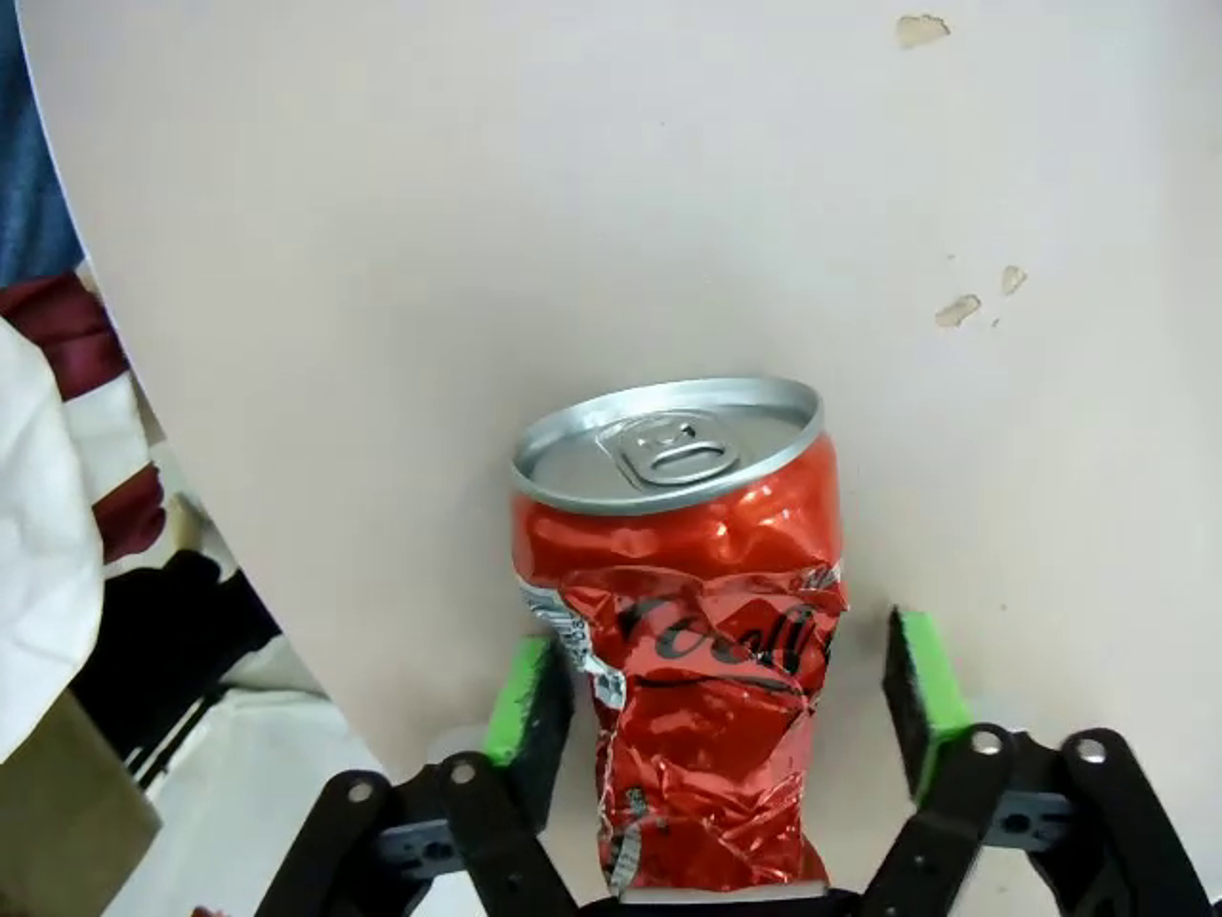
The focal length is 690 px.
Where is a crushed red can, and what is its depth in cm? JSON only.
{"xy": [680, 575], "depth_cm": 9.2}
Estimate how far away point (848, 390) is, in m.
0.131
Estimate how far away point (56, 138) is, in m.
0.118
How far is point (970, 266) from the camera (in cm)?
12.2
